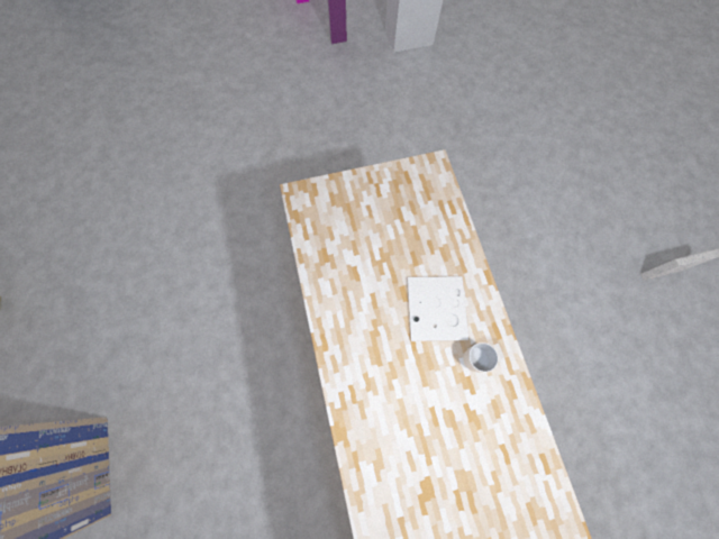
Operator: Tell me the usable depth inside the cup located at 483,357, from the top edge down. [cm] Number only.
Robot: 7
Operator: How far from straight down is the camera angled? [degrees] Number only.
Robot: 18
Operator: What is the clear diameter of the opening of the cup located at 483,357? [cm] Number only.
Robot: 7
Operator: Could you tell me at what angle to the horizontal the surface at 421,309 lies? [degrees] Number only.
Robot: 1
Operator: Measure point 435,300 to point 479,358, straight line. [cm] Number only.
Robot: 20
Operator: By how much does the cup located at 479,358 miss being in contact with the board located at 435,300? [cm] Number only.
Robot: 2
